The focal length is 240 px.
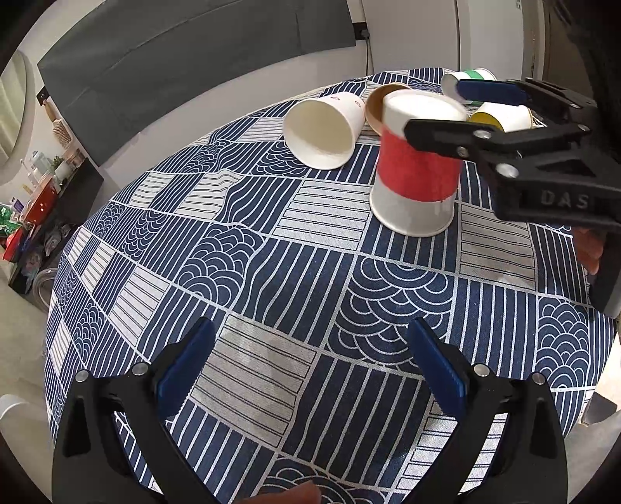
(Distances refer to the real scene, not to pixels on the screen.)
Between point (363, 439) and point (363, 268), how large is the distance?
11.4 centimetres

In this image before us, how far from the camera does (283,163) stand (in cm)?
25.6

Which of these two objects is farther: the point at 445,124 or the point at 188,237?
the point at 188,237

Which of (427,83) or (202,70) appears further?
(202,70)

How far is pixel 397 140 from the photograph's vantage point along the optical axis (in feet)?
0.403

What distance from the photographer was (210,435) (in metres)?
0.115

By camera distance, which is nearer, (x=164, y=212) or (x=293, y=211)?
(x=293, y=211)

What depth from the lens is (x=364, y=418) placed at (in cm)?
11.0

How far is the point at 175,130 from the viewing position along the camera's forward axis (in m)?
0.702

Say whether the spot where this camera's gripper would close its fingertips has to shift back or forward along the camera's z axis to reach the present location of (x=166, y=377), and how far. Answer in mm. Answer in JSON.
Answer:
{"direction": "back", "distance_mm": 68}

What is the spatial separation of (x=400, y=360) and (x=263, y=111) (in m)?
0.420

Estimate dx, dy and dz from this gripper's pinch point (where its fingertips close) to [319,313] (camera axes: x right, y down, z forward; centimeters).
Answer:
(0.7, 0.5, 2.2)

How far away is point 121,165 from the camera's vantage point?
0.679 meters

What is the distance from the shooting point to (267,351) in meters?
0.144

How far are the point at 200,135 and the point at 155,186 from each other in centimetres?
59.7

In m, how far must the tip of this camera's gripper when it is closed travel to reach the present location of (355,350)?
0.037

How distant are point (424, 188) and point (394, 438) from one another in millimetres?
153

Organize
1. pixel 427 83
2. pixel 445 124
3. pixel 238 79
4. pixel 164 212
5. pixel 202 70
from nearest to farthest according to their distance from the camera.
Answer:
pixel 445 124, pixel 164 212, pixel 427 83, pixel 202 70, pixel 238 79

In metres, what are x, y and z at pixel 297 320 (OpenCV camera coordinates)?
(-0.008, 0.044, 0.153)

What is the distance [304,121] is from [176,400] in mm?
231

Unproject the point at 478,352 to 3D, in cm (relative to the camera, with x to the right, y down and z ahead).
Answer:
(10.6, 6.3, 11.3)

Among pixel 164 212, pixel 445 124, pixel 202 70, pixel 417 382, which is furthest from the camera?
pixel 202 70

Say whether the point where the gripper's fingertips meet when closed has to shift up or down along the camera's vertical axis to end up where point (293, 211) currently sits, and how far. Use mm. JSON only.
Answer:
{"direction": "up", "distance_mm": 71}

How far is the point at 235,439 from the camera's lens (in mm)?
113

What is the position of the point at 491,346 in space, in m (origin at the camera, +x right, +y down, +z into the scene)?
(0.117, 0.060, 0.112)

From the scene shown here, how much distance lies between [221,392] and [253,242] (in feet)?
0.401

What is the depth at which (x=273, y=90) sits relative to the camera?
75.6 cm
